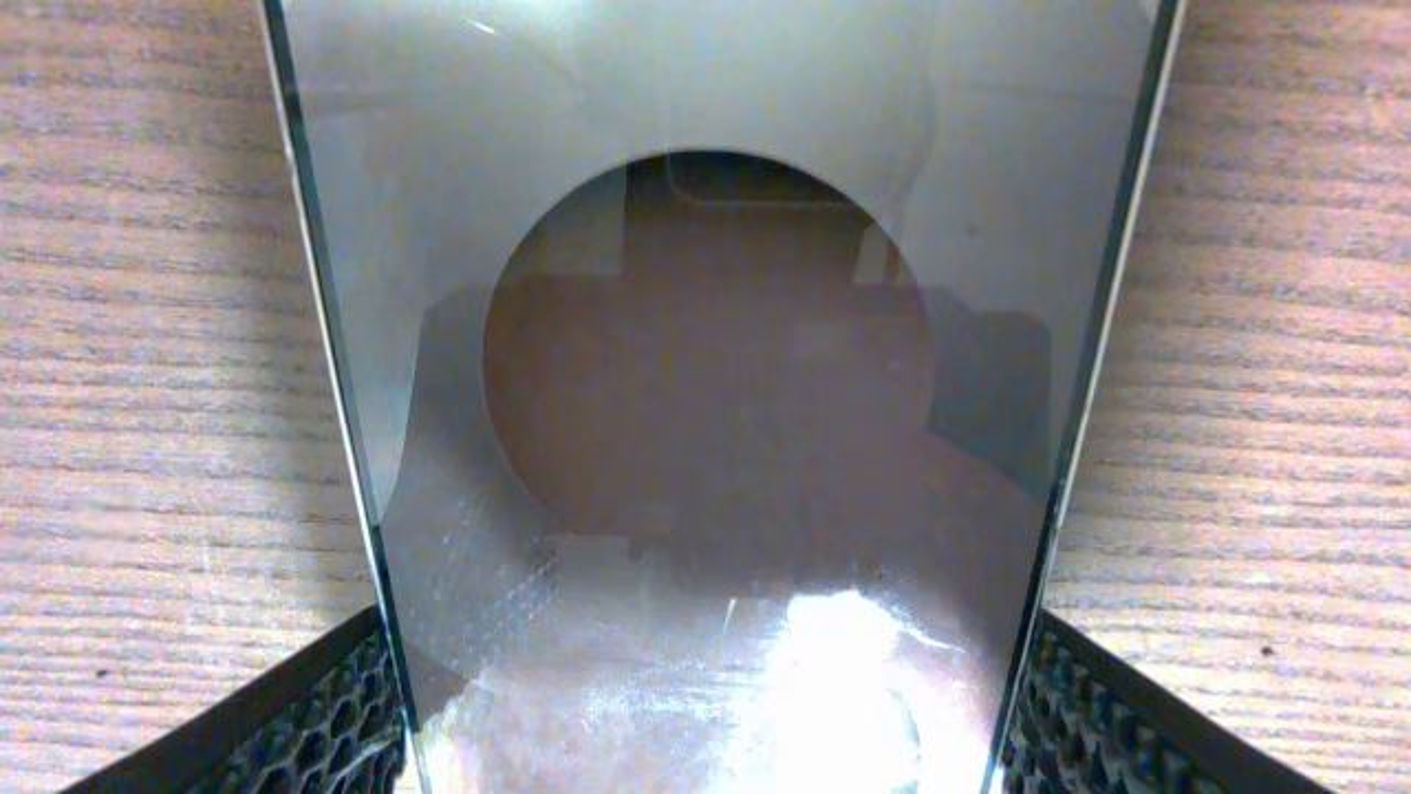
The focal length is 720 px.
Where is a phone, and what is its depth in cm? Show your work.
Position in the image: (717, 234)
Edges: (338, 395), (1090, 395)
Apparent size = 1090 - 338 = 752 px
Actual size ≈ 8.6 cm
Depth = focal length · actual size / apparent size = 720 · 8.6 / 752 = 8.2 cm
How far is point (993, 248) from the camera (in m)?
0.076
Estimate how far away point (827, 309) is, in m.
0.078
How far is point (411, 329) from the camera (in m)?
0.078
